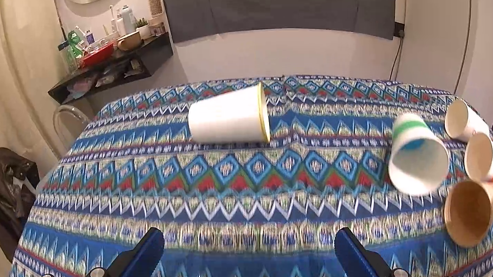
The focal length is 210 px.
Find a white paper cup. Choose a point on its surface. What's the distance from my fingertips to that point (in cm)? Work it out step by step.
Where the fingertips would meet: at (247, 225), depth ≈ 13.1 cm
White paper cup: at (232, 117), depth ≈ 23.2 cm
Ahead = object depth - fingertip depth = 23.2 - 13.1 = 10.1 cm
Right of the fingertips ≈ -1.7 cm
Down from the fingertips ≈ -9.4 cm
Total distance = √(ahead² + right² + down²) = √(10.1² + (-1.7)² + (-9.4)²) = 13.9 cm
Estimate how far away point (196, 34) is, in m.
0.86
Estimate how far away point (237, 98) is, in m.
0.23
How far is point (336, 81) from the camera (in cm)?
38.1
